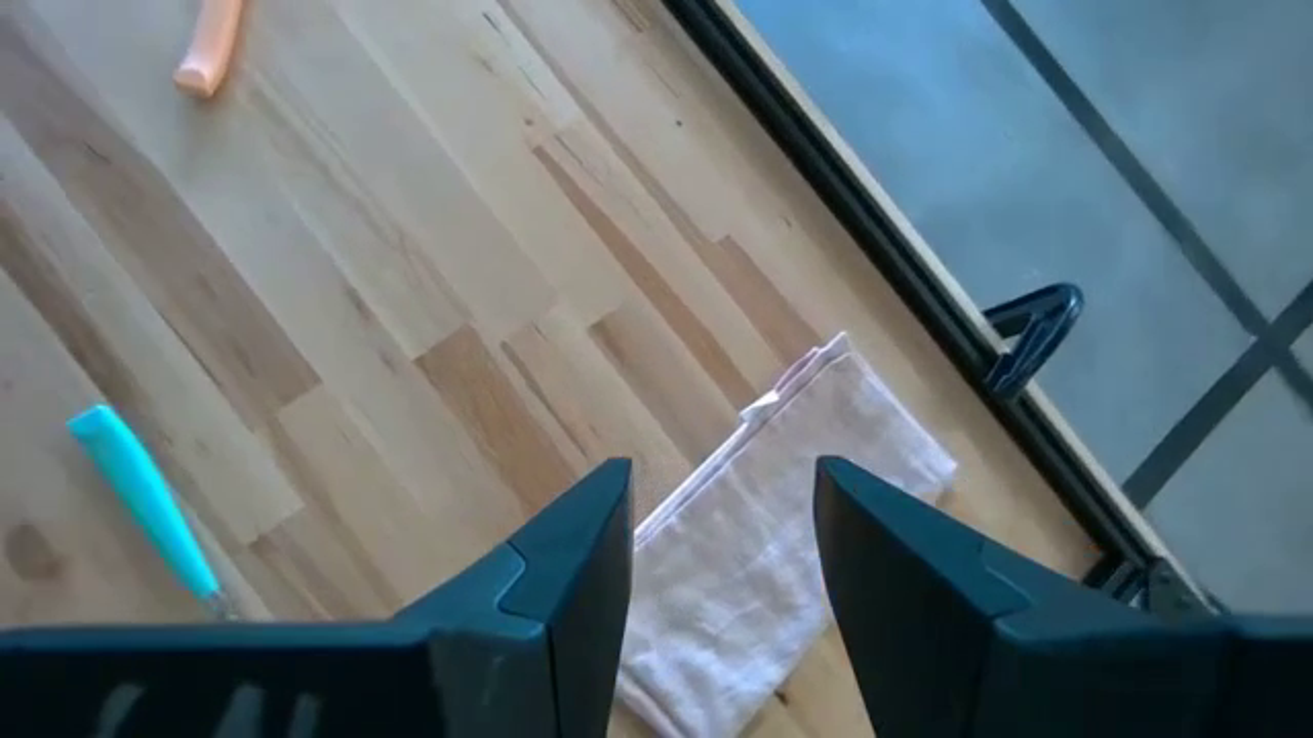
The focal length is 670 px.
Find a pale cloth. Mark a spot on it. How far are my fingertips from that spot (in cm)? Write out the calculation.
Where the fingertips would meet: at (733, 486), depth ≈ 10.9 cm
Pale cloth: at (727, 605), depth ≈ 38.6 cm
Forward = object depth − fingertip depth = 38.6 − 10.9 = 27.7 cm
Right of the fingertips ≈ 2.3 cm
Down from the fingertips ≈ 11.7 cm
Total distance = √(forward² + right² + down²) = √(27.7² + 2.3² + 11.7²) = 30.2 cm
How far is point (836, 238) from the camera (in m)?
0.452
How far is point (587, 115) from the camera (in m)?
0.432
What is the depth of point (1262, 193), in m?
1.732
